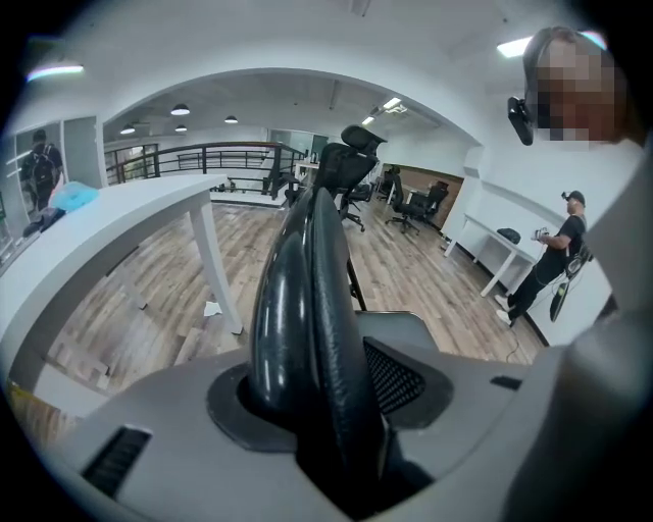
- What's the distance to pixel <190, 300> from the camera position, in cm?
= 81.0
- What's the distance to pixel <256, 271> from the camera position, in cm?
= 117.6
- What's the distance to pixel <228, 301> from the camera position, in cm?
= 58.0
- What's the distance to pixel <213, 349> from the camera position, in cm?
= 64.2
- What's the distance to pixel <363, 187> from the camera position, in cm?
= 211.8
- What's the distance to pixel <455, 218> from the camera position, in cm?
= 277.2
